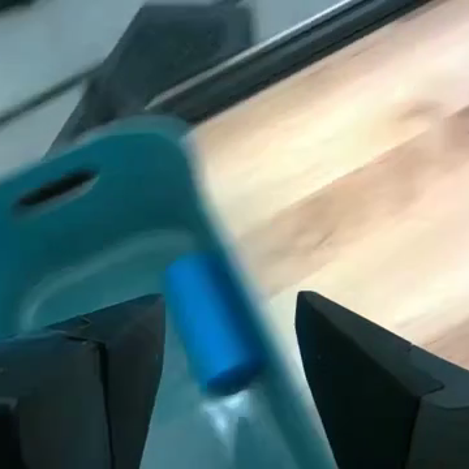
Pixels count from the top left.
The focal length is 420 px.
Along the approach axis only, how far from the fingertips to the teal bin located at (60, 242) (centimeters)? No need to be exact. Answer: 13 cm
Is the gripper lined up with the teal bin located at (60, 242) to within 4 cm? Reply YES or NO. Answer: NO
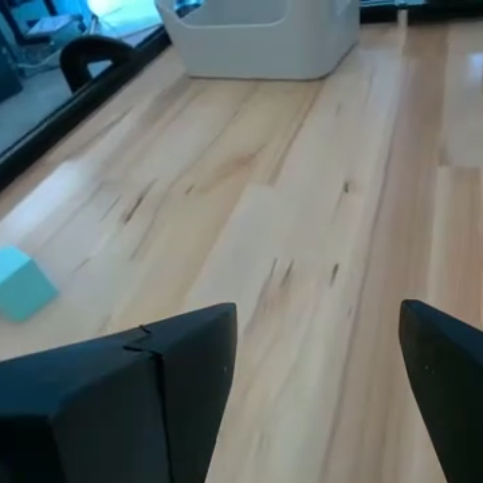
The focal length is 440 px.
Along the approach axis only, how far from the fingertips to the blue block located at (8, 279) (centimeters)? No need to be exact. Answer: 13 cm
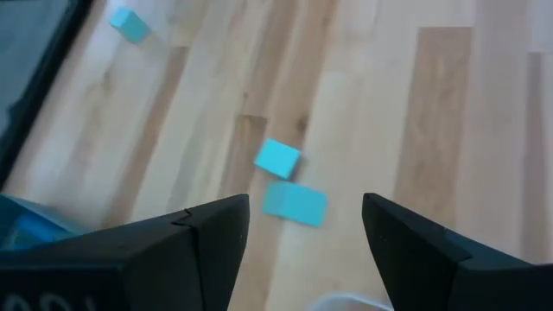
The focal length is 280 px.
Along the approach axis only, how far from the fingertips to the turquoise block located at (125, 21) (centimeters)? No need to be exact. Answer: 31 cm
